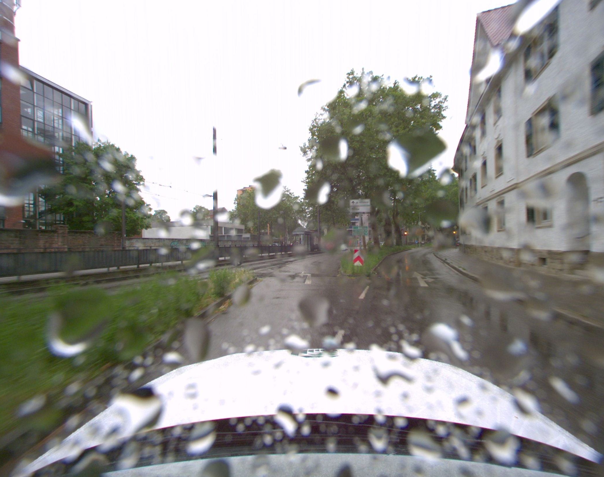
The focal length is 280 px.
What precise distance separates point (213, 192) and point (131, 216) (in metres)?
14.6

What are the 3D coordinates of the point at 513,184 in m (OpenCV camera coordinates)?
(10.01, -2.50, 13.01)

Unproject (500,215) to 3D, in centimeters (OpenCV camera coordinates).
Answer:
(1110, -126, 1541)

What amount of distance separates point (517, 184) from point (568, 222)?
404 centimetres

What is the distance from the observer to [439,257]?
22786mm

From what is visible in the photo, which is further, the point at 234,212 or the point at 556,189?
the point at 234,212

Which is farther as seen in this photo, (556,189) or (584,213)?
(556,189)

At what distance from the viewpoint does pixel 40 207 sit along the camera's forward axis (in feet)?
91.0

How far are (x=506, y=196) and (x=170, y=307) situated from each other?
16.1 meters

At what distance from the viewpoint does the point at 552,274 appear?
974cm

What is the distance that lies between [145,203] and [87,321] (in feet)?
115

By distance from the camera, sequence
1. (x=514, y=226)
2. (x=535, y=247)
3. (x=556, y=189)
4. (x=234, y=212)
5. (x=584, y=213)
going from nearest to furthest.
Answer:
(x=584, y=213) < (x=556, y=189) < (x=535, y=247) < (x=514, y=226) < (x=234, y=212)

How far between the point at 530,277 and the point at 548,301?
14.5ft

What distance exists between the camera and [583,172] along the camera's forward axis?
27.6ft

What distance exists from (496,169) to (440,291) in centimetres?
1128

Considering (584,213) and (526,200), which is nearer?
(584,213)

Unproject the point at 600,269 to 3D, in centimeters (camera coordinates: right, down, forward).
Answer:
(842, 86, 765)

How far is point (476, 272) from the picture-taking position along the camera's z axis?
11747mm

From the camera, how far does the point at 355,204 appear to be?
18.8 m

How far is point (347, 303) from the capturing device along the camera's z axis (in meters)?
13.3

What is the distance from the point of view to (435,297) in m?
7.55

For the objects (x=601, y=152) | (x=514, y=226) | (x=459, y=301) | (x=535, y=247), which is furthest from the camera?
(x=514, y=226)

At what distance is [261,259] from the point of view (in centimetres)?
2391
